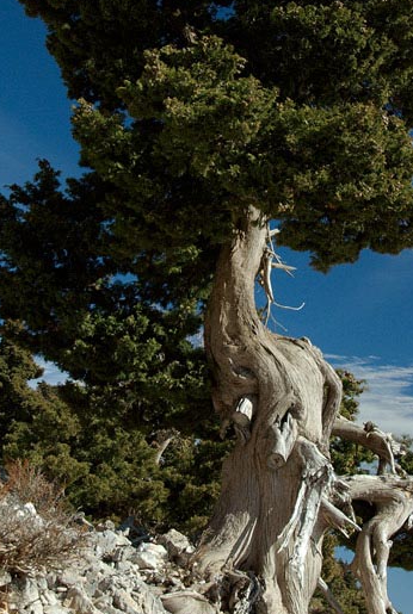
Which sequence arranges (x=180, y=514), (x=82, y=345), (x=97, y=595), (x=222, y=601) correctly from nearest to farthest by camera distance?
1. (x=97, y=595)
2. (x=222, y=601)
3. (x=82, y=345)
4. (x=180, y=514)

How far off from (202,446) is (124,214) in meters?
6.26

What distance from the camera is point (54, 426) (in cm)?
2191

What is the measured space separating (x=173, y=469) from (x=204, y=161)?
604 inches

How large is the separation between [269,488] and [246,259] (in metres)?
3.71

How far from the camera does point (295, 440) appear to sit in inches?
413

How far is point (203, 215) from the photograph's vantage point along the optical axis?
10.6 meters

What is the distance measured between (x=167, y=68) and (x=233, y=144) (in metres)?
1.42

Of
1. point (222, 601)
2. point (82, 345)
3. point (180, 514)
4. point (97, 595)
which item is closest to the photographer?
point (97, 595)

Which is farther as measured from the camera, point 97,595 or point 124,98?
point 124,98

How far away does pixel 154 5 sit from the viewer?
1214 cm

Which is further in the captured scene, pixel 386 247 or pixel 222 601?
pixel 386 247

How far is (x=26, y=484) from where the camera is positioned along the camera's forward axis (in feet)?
27.5

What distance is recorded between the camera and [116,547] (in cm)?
924

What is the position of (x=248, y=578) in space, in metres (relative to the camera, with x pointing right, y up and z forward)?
(0.58, -3.67, 9.61)

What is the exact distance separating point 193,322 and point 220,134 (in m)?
4.45

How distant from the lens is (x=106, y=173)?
33.3 ft

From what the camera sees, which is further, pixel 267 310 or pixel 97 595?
pixel 267 310

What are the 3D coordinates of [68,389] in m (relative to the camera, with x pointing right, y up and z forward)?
(-2.48, -1.47, 12.65)

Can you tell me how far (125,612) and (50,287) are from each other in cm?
558

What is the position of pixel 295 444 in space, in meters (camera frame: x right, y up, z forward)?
(1.33, -2.03, 10.48)

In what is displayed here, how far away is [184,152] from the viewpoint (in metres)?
9.52

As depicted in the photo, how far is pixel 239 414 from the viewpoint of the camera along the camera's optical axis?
10.7 metres
